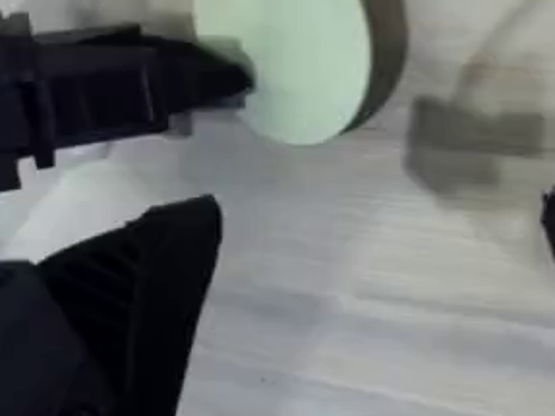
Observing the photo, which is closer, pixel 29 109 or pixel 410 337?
pixel 29 109

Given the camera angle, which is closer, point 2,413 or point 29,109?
point 2,413

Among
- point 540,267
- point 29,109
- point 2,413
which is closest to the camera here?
point 2,413

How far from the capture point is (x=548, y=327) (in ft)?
1.160

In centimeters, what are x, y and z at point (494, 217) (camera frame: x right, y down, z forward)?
(11.0, 0.5, 35.1)

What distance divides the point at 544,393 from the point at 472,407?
40mm

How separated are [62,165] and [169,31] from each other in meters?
0.113

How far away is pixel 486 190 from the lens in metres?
0.349

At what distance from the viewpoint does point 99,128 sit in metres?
0.325

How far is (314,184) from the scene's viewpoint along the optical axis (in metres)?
0.387

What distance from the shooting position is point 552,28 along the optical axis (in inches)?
12.45

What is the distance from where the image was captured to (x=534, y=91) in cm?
32.7

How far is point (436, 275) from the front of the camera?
37.2cm

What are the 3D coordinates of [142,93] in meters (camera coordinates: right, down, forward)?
(-0.060, -0.052, 0.325)

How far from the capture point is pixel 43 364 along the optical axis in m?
0.135

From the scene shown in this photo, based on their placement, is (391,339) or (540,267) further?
(391,339)

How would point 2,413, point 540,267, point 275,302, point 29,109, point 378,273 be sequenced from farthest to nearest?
1. point 275,302
2. point 378,273
3. point 540,267
4. point 29,109
5. point 2,413

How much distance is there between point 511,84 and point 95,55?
0.631ft

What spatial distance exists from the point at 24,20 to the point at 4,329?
0.695 ft

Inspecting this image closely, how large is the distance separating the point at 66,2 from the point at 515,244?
0.288 m

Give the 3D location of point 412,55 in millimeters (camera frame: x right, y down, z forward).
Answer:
(68, -77, 347)

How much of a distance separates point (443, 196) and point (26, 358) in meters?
0.259

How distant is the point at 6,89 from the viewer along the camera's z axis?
11.96 inches
